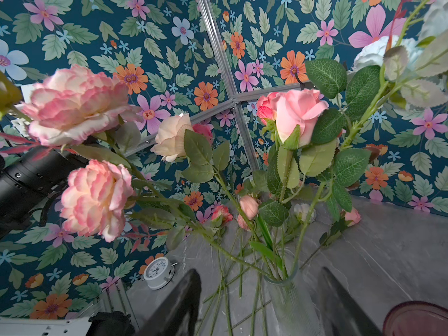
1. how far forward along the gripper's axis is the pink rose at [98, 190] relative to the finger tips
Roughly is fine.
I'd say 0.07m.
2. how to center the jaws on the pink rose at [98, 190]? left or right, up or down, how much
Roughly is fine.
That's 0.13m to the left and 0.00m up.
